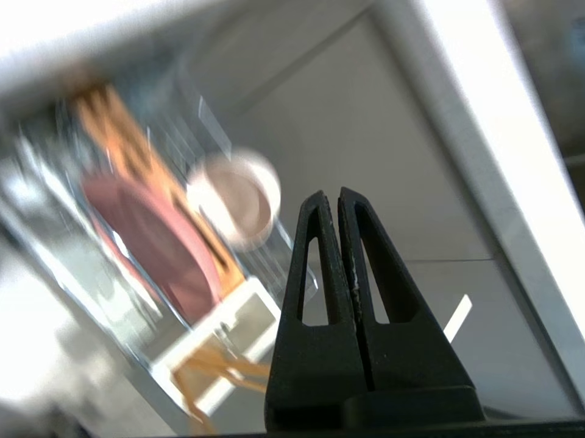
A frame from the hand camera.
Depth of the bowl @ (237, 197) from the viewer, in cm? A rough figure will do. Just the number. Don't guess: give 'can't see it' if it isn't shown.
Answer:
56
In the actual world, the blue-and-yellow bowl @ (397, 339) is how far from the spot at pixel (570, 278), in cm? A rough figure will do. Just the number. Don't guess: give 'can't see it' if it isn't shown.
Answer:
can't see it
